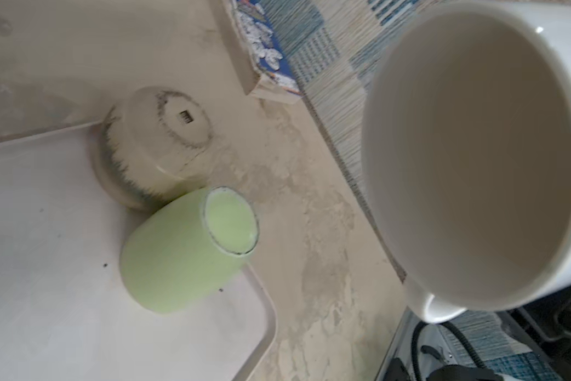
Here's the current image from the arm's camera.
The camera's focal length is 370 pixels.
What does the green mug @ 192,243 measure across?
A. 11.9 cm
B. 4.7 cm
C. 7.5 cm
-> C
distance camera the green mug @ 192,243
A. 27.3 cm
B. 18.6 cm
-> A
